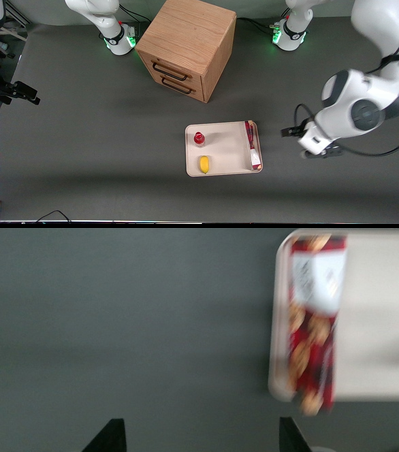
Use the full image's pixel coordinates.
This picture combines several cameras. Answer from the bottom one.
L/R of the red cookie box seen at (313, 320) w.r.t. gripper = right
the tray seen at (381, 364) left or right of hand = right
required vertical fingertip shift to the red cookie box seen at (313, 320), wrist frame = up by 39 millimetres
